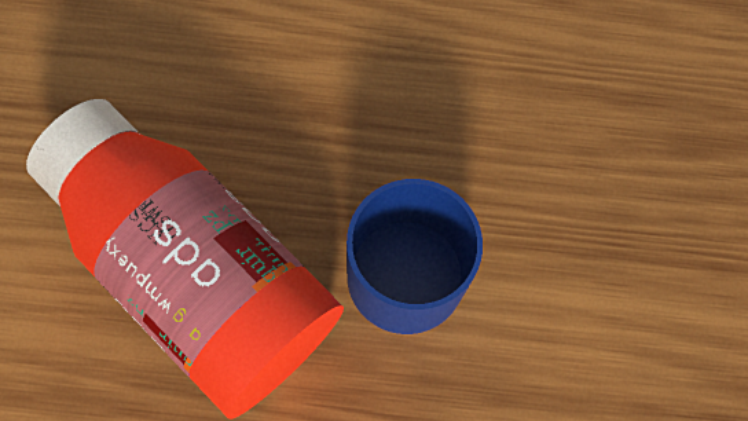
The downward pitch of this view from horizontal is 72°.
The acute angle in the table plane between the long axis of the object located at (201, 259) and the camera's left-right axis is 45°.
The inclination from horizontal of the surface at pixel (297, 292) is 38°.
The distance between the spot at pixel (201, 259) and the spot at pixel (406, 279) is 2.7 inches.
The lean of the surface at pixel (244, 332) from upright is 78°.
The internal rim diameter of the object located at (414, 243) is 1.3 inches.
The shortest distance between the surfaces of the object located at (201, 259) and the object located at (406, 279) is 0.2 inches.
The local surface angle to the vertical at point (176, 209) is 76°.
